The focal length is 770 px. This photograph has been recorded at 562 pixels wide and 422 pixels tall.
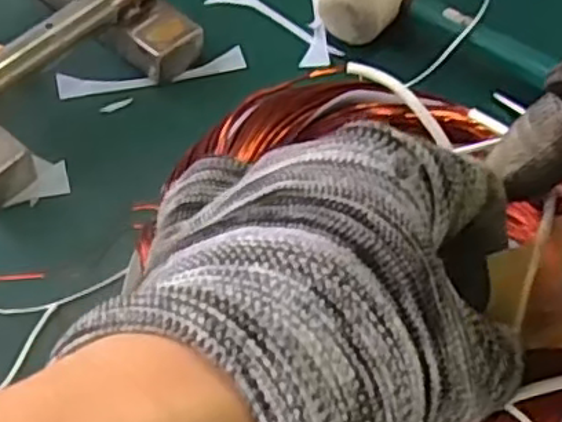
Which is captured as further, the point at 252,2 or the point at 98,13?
the point at 252,2

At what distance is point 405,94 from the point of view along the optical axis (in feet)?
0.781

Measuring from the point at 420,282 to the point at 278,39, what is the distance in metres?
0.391

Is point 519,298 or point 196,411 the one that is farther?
point 519,298

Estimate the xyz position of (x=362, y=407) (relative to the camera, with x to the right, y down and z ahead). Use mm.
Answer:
(12, 31, 122)

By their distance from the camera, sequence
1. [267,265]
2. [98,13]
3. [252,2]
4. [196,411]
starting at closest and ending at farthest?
1. [196,411]
2. [267,265]
3. [98,13]
4. [252,2]

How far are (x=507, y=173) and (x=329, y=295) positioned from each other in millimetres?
100

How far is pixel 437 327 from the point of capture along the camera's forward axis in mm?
148

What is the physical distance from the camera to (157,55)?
0.470 metres

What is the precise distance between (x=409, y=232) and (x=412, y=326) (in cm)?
2.1

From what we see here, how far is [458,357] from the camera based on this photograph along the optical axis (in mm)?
150

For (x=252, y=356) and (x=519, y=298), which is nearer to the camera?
(x=252, y=356)

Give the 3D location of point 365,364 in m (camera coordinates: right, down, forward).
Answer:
(0.013, 0.025, 0.124)

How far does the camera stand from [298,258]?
13.5 centimetres

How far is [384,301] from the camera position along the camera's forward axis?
5.31 inches

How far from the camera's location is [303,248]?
138 mm

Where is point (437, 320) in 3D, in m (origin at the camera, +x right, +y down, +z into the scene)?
(0.028, 0.021, 0.148)

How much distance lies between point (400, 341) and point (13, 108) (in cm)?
38.9

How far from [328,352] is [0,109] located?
1.283ft

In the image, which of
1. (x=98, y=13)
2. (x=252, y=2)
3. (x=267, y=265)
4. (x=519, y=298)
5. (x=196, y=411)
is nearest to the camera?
(x=196, y=411)

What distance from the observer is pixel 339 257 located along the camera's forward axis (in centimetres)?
13.7

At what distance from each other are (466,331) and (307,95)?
109 mm

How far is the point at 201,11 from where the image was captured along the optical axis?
20.82 inches
